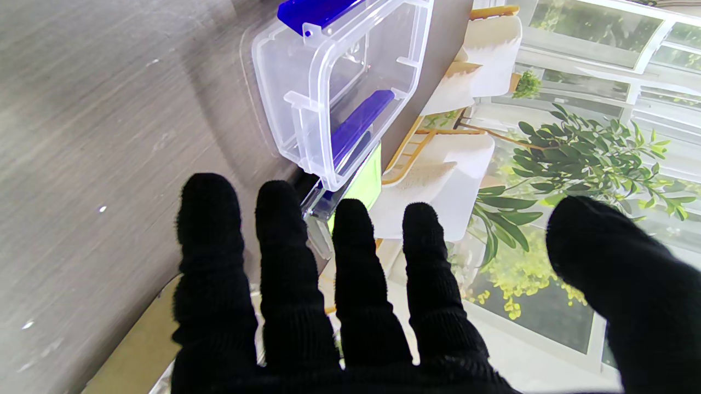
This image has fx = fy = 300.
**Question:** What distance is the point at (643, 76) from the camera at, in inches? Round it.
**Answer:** Estimated at 31 in.

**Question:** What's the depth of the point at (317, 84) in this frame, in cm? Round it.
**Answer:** 19 cm from the camera.

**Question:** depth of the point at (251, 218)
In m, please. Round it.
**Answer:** Around 0.30 m.

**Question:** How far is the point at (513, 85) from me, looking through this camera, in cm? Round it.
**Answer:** 81 cm.

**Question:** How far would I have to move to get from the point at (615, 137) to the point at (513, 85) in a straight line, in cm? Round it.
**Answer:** I'd say 27 cm.

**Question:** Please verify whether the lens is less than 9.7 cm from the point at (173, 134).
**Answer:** no

